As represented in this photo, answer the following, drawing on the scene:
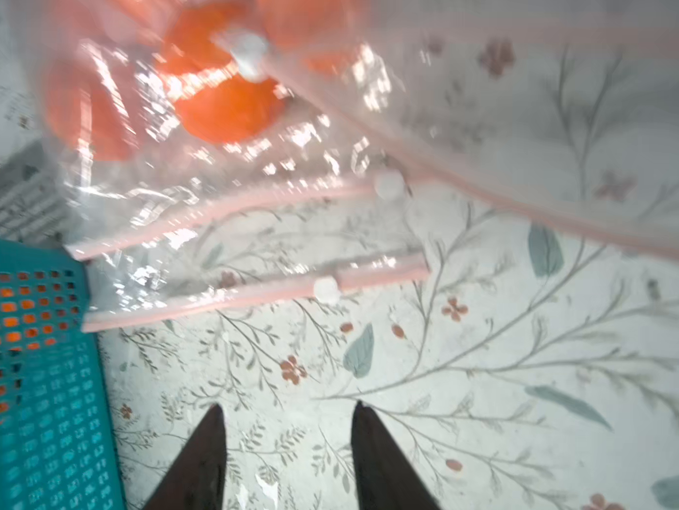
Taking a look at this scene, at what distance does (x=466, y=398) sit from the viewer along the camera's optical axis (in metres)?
0.194

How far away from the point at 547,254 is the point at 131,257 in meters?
0.299

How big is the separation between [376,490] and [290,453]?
178mm

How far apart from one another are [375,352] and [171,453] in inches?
7.77

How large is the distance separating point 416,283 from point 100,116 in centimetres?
24.9

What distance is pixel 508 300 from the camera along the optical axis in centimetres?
18.5

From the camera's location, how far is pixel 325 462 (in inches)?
8.75

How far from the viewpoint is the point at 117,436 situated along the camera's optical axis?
0.284 meters

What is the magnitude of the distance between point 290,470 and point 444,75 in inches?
9.90

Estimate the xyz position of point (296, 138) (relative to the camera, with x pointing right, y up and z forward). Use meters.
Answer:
(-0.030, 0.073, 0.216)

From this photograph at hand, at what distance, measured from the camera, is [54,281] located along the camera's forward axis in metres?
0.252

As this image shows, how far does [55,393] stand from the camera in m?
0.236

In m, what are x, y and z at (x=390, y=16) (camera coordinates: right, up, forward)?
(0.029, 0.131, 0.193)

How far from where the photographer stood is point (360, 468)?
9.2 centimetres

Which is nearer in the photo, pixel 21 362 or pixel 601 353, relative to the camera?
pixel 601 353

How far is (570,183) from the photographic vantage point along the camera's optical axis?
17.4 centimetres

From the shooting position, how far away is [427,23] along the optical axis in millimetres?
188

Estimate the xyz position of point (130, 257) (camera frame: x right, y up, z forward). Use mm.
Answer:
(-186, -3, 269)

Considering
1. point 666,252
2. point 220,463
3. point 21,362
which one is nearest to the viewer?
point 220,463

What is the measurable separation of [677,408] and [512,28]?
178 millimetres

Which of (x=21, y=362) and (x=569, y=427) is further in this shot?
(x=21, y=362)

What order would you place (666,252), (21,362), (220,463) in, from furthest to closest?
(21,362), (666,252), (220,463)

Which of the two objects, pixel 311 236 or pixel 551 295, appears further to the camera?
pixel 311 236
